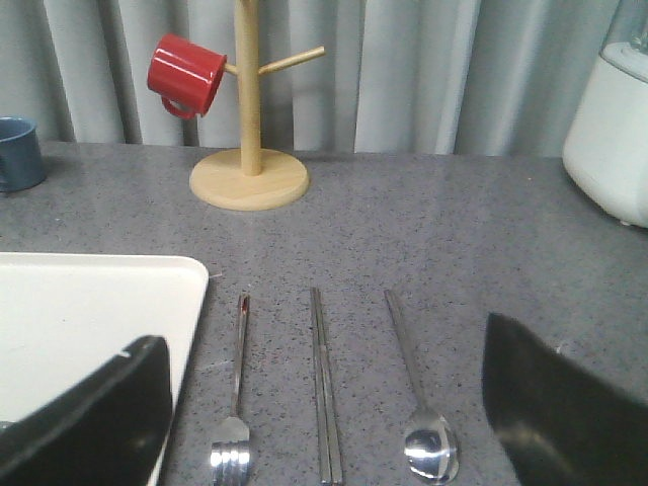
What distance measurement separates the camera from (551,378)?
87mm

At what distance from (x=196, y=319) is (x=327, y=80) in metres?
0.40

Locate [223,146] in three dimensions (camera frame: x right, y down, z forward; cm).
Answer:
(-14.4, -12.5, 73.4)

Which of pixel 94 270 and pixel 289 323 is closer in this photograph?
pixel 289 323

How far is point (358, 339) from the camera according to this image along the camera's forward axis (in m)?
0.42

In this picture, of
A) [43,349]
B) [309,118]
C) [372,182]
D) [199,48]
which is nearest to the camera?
[43,349]

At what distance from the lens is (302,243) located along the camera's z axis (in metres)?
0.53

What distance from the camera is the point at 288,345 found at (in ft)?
1.35

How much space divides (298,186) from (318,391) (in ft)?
0.97

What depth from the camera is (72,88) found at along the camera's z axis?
2.208 feet

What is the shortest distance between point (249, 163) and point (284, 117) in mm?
140

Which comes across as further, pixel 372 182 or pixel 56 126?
pixel 56 126

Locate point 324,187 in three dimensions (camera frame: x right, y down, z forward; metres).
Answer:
(0.005, -0.055, 0.632)

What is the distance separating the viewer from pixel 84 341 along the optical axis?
40.2 cm

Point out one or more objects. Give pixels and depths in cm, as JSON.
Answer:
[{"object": "fork", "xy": [234, 405], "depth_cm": 35.8}, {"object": "tray", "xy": [91, 324], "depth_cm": 41.8}]

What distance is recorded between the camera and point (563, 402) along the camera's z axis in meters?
0.08

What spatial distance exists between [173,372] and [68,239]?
22.6 cm

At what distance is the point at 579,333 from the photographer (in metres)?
0.44
